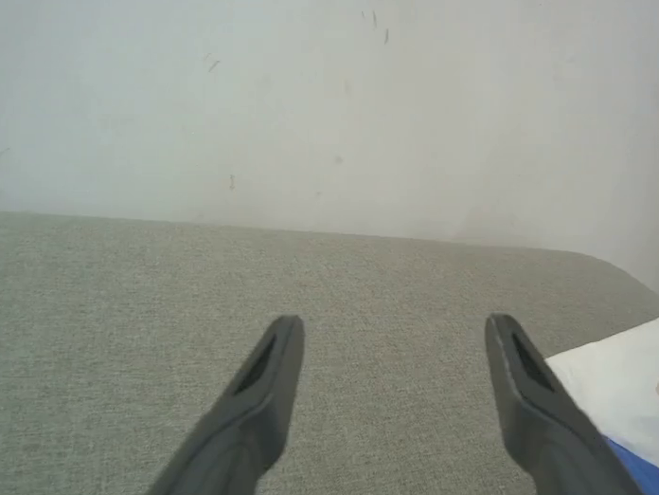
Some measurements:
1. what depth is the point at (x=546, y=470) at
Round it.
It's roughly 0.07 m from the lens.
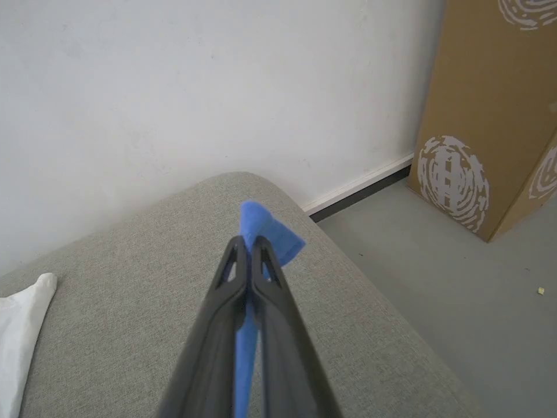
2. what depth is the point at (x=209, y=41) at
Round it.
It's roughly 0.46 m from the lens.
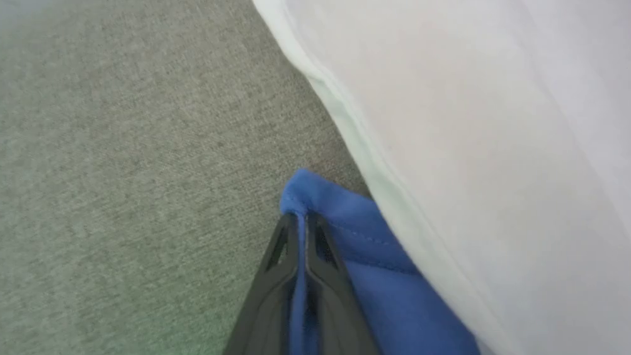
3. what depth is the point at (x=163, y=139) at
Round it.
It's roughly 0.10 m from the lens.
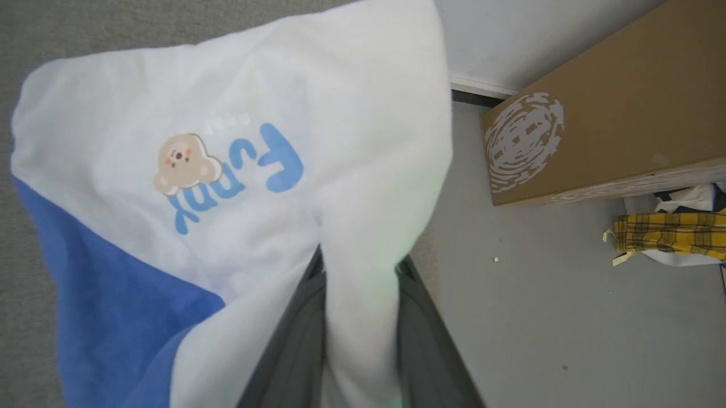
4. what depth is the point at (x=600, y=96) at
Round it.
It's roughly 0.49 m from the lens.
